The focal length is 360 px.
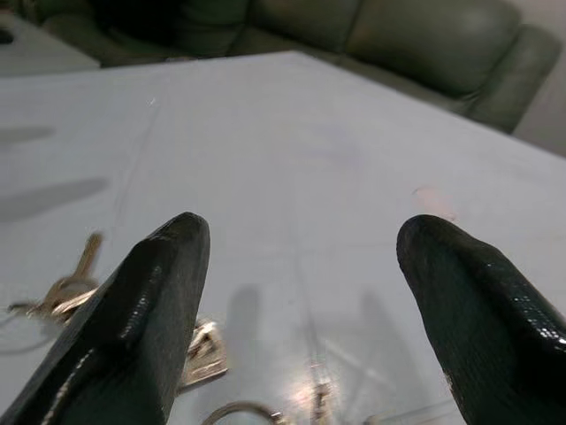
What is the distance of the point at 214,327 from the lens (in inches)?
6.62

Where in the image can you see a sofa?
(425,43)

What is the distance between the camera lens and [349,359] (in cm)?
17.3

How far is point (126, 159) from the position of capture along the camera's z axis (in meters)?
0.264

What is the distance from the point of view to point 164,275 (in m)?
0.067

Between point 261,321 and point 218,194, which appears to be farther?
point 218,194

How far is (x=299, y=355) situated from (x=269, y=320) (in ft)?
0.073

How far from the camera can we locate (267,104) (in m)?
0.437

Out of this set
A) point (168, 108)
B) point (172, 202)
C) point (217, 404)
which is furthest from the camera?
point (168, 108)

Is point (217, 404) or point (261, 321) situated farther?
point (261, 321)

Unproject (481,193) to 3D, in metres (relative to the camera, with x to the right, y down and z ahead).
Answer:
(0.208, -0.017, 0.377)

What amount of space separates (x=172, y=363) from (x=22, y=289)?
0.129 m

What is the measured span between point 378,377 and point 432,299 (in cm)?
10.2

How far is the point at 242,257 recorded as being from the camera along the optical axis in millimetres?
212

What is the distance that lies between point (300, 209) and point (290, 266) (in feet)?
0.208

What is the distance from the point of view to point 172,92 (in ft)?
1.286

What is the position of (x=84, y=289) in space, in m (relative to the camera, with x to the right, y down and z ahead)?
(-0.091, 0.037, 0.165)

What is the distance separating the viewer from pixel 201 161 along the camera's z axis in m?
0.288
